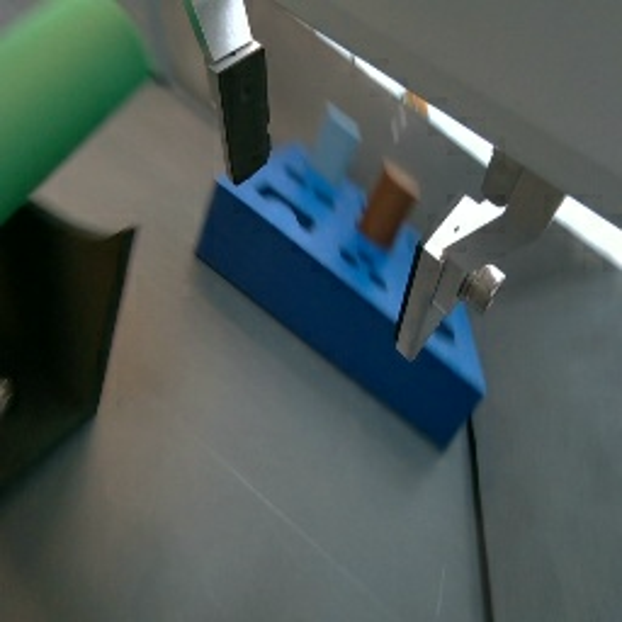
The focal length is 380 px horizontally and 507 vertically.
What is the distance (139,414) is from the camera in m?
0.183

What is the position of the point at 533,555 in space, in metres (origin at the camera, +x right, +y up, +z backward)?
(0.134, -0.107, -0.219)

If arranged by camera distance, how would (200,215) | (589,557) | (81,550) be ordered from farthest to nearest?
(200,215)
(589,557)
(81,550)

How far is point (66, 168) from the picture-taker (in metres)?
0.286

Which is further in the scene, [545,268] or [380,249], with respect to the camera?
[545,268]

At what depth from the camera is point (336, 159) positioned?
0.417 metres

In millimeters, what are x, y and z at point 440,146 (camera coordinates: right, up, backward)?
(182, 164, -503)

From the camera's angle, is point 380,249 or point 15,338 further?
point 380,249

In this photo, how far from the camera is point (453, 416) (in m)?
0.283

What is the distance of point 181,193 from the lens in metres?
0.351

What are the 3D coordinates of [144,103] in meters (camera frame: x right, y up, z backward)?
(-0.192, 0.188, -0.453)

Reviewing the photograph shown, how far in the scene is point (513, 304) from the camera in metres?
0.478

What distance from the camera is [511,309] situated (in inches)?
18.55

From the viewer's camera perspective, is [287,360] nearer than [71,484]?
No

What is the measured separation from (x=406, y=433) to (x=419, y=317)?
0.187m

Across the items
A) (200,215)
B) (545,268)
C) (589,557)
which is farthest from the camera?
(545,268)

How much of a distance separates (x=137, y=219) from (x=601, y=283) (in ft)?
1.623

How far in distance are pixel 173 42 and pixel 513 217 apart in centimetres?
59.6

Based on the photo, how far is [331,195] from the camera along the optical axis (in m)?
0.399

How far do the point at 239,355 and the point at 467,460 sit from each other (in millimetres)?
195

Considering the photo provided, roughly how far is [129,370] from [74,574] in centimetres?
8.1

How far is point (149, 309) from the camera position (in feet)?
0.765

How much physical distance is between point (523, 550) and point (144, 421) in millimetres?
222
